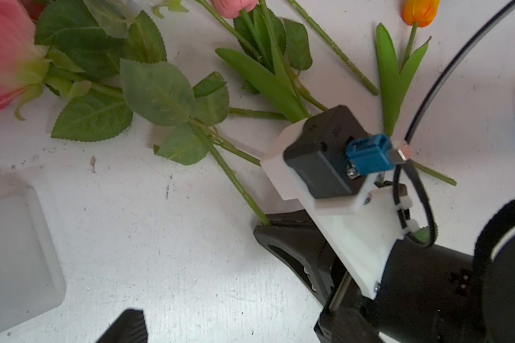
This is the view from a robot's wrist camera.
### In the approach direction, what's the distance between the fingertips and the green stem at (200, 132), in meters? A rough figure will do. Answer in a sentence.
The forward offset of the green stem at (200, 132) from the gripper's fingertips along the tool axis is 0.15 m.

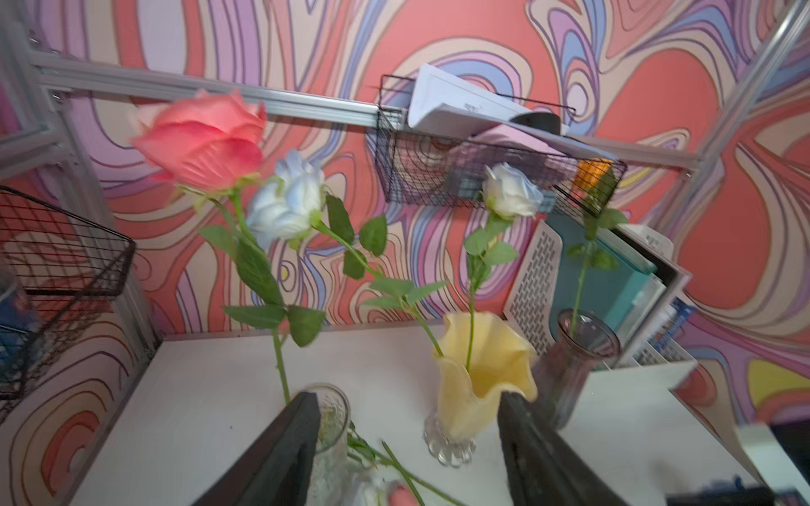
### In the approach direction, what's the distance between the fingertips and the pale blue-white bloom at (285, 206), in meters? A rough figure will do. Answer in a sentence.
The forward offset of the pale blue-white bloom at (285, 206) from the gripper's fingertips along the tool axis is 0.13 m.

